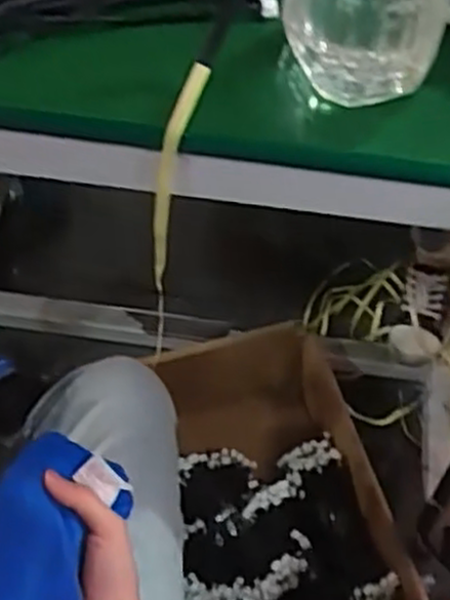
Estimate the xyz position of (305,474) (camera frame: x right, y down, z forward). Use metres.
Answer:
(0.106, 0.229, 1.026)

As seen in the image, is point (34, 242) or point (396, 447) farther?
point (34, 242)

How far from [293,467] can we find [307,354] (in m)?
0.158

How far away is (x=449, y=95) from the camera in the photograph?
484 mm

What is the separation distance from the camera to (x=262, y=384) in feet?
3.749

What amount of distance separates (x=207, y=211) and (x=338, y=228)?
0.744 ft

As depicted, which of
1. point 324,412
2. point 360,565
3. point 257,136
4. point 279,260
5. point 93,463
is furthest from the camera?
point 279,260

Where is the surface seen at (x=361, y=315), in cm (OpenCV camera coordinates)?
(22.6, 2.6, 130.4)

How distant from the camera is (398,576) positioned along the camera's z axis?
95.3cm

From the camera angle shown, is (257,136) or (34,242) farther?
(34,242)

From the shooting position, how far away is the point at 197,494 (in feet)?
3.395

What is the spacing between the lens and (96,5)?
0.518m

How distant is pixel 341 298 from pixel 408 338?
7.49 inches

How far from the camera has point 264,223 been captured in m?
1.289

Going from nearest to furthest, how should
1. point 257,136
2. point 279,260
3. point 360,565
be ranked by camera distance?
point 257,136
point 360,565
point 279,260

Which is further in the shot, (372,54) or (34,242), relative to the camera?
(34,242)

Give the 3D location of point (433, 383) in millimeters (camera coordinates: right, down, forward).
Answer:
(306, 122, 1146)

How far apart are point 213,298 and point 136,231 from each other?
198mm

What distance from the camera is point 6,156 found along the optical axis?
504 mm

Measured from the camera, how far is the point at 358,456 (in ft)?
3.374

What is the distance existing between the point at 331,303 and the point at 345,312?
29 mm

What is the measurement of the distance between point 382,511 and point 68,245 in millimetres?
750

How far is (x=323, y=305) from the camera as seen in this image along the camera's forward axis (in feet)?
4.347
